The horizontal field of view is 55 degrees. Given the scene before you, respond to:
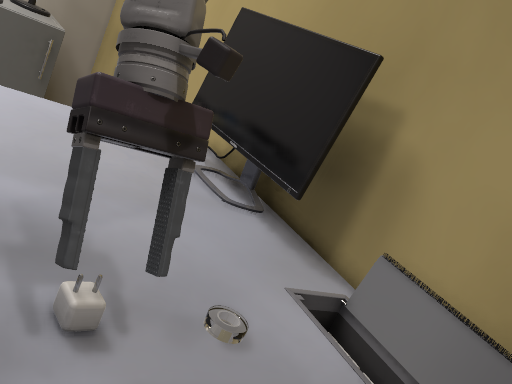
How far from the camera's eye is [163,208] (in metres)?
0.445

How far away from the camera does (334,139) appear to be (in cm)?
85.8

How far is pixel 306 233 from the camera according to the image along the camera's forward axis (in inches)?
39.96

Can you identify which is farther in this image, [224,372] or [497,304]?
[497,304]

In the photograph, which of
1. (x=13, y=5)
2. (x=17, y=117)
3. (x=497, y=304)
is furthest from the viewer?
(x=13, y=5)

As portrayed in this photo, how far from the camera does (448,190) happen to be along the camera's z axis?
0.775m

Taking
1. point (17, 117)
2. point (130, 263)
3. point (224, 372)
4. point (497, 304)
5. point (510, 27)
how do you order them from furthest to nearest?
1. point (17, 117)
2. point (510, 27)
3. point (497, 304)
4. point (130, 263)
5. point (224, 372)

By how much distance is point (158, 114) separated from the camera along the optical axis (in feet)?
1.346

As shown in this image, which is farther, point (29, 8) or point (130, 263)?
point (29, 8)

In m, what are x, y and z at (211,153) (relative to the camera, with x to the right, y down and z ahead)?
(-0.124, -0.107, 1.364)

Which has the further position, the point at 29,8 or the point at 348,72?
the point at 29,8

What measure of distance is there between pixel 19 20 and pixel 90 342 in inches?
72.20

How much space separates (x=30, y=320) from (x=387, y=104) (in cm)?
70.4

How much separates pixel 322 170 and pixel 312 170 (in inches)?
5.99

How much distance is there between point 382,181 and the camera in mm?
884

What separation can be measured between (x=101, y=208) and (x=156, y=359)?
1.054 ft

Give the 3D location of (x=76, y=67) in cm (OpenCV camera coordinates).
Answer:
(-93.6, -64.9, 256.0)

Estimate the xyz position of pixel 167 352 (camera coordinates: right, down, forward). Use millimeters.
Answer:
(-89, 161, 491)

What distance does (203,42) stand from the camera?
159.1 centimetres

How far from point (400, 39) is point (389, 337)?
54.2 cm

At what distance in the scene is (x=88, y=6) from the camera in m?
2.459

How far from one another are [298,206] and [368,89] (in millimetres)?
281

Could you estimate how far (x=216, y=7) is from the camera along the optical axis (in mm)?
1568
